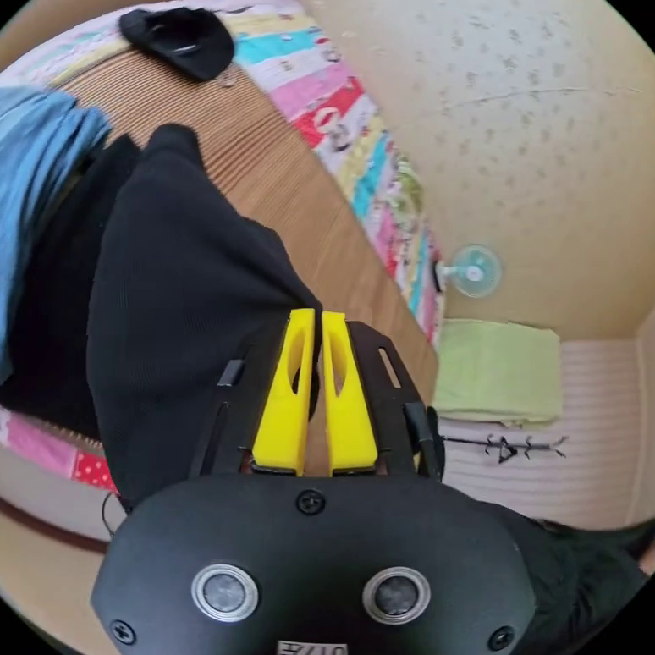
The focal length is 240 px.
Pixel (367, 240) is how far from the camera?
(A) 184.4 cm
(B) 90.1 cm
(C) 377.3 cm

B

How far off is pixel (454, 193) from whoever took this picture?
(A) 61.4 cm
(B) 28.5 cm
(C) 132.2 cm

C

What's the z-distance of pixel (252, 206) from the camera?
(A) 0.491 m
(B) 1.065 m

A

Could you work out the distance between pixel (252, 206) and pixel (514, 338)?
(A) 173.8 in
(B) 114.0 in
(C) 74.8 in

B

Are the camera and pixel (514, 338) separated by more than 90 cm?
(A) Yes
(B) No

A

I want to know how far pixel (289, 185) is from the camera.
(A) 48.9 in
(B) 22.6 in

B

